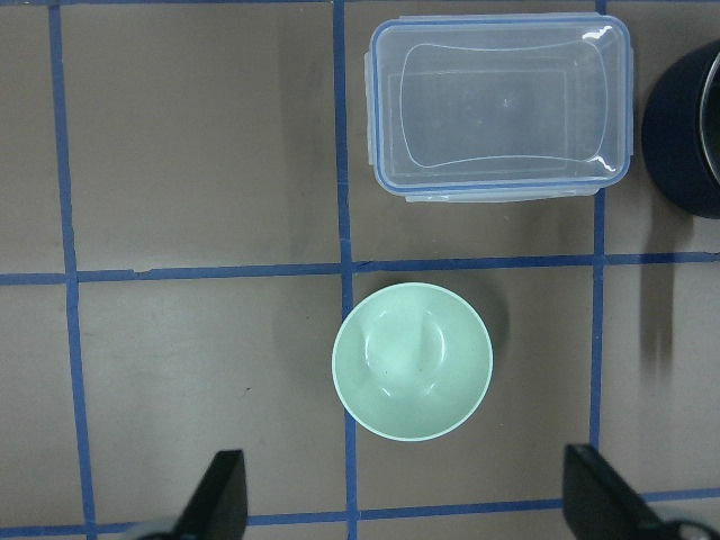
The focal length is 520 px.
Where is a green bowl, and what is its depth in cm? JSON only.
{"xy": [413, 349], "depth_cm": 47.9}
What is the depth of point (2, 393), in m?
0.468
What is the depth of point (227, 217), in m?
0.465
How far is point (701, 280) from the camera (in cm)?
49.6
